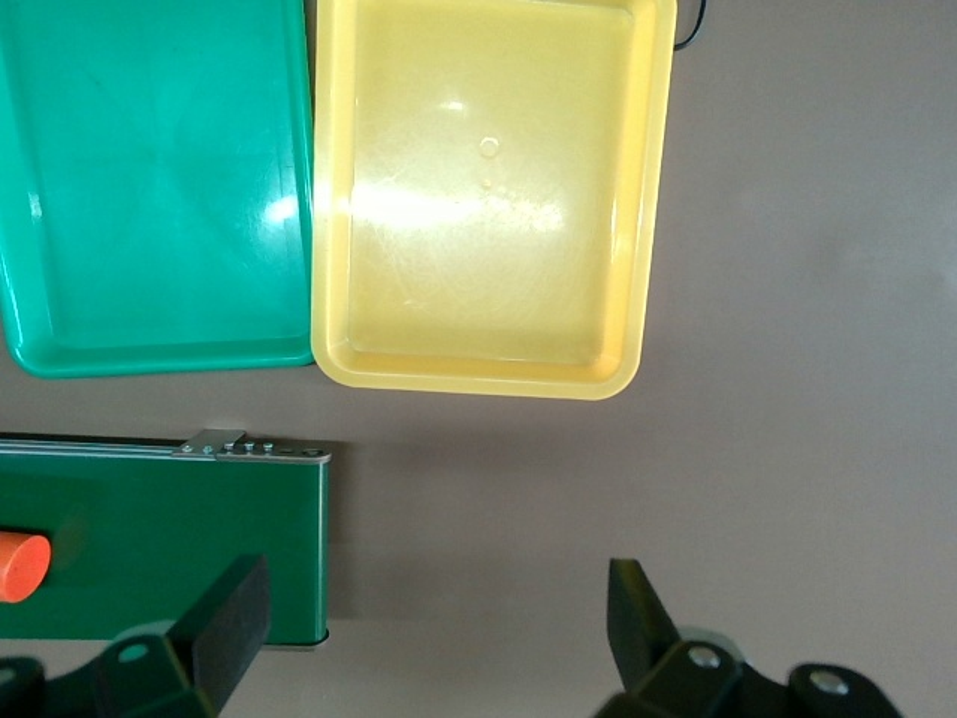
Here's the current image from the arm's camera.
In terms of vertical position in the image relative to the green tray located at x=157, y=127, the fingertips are further down.
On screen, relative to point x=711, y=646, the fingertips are higher.
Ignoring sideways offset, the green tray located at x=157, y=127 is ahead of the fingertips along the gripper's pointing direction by 31.6 cm.
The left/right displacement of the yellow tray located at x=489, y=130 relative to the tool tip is 2.0 cm right.
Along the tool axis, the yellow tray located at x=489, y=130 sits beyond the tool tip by 32.4 cm.
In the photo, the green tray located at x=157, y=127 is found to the left of the gripper.
